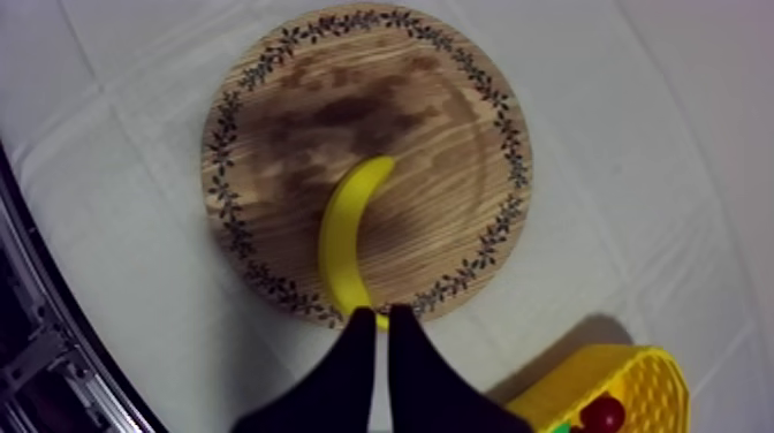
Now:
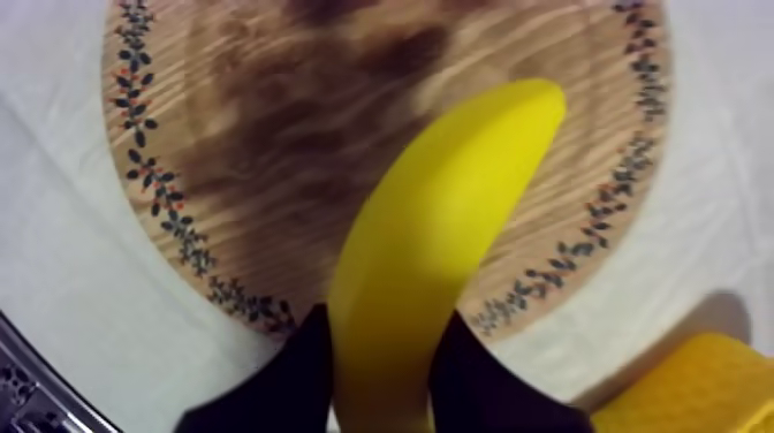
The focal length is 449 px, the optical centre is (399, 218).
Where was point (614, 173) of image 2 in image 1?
[496, 218]
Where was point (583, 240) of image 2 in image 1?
[479, 258]
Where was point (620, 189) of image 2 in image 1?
[501, 228]
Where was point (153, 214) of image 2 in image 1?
[220, 217]
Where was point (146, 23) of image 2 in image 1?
[237, 107]
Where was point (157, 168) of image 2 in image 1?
[228, 189]
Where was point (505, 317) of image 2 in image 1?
[430, 305]
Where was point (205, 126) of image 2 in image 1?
[262, 171]
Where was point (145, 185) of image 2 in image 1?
[219, 198]
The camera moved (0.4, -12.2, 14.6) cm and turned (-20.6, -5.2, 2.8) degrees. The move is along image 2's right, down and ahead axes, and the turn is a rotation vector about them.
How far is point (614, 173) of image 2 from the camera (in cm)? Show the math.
Match in image 1: (496, 218)
Lens distortion: too large to triangulate
Estimated depth ≈ 22.3 cm
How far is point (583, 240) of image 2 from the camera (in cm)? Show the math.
Match in image 1: (479, 258)
Lens distortion: too large to triangulate
Estimated depth ≈ 23.4 cm
